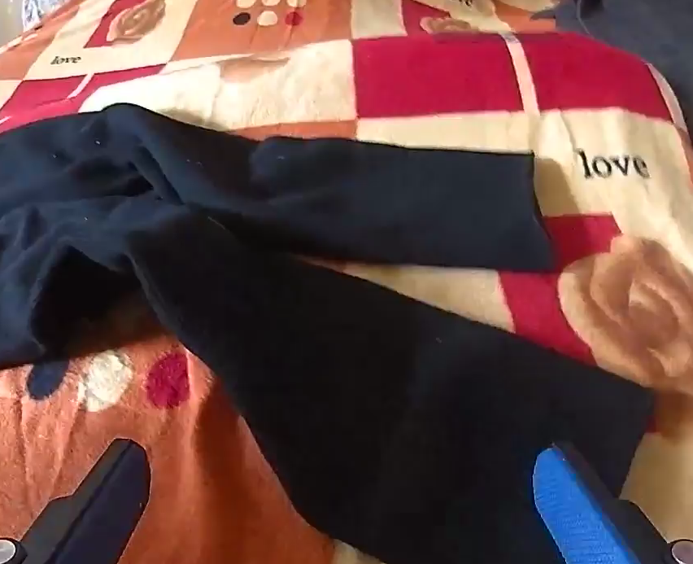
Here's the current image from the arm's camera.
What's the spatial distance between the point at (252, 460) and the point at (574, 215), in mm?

238

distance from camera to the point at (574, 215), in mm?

292

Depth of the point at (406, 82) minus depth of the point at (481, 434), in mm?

199

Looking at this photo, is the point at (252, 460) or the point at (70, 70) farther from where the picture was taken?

point at (70, 70)

